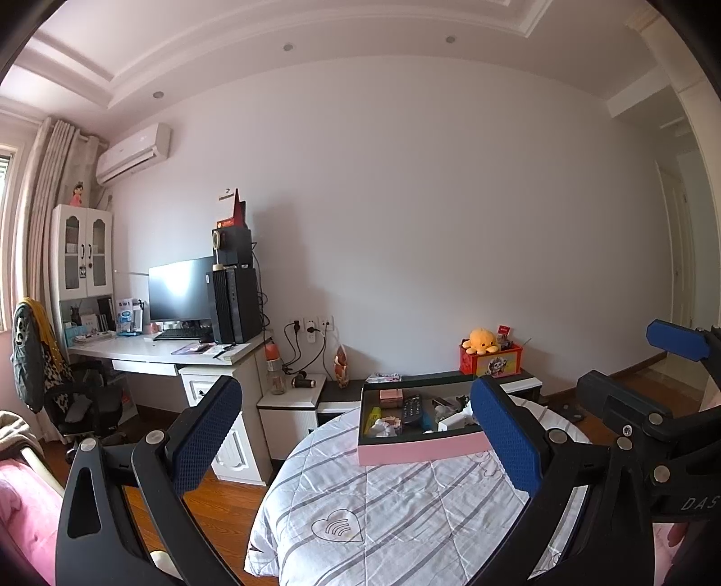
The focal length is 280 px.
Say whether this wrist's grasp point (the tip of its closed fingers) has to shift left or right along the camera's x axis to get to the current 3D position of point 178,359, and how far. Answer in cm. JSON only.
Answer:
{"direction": "left", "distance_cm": 80.2}

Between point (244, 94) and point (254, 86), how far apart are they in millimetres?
94

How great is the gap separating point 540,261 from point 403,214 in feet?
3.131

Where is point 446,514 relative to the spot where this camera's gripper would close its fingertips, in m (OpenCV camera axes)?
(0.124, 0.256, 0.141)

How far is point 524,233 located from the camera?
1477 mm

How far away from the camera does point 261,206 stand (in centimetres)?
154.3

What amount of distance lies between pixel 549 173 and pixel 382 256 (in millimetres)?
1359

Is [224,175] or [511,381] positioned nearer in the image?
[511,381]

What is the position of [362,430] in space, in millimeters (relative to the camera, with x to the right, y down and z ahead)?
(17, 246, 469)

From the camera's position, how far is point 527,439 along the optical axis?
2.50 inches

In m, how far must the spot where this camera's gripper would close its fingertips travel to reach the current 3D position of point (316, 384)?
1.387

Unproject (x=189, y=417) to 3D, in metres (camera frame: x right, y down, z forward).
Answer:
(-0.055, 0.041, 0.075)

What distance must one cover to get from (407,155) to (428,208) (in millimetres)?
353

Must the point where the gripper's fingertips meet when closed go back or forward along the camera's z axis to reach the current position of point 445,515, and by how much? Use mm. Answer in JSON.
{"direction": "forward", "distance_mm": 137}

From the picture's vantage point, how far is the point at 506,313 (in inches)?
59.67

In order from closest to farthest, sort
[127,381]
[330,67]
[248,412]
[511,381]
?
1. [248,412]
2. [511,381]
3. [330,67]
4. [127,381]

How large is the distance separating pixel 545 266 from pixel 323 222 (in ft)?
4.689

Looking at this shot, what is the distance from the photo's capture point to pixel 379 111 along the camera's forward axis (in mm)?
1468

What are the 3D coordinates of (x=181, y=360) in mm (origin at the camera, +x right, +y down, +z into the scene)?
(-781, 291, 1061)

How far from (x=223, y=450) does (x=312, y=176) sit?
1.567 m

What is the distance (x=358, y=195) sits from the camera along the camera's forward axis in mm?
1513

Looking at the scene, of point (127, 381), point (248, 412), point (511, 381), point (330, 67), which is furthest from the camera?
point (127, 381)

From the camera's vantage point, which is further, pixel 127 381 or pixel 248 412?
pixel 127 381

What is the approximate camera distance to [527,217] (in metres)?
1.469

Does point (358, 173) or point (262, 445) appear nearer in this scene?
point (262, 445)

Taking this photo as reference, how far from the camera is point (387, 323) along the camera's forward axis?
1.553 meters

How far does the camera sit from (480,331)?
1369mm
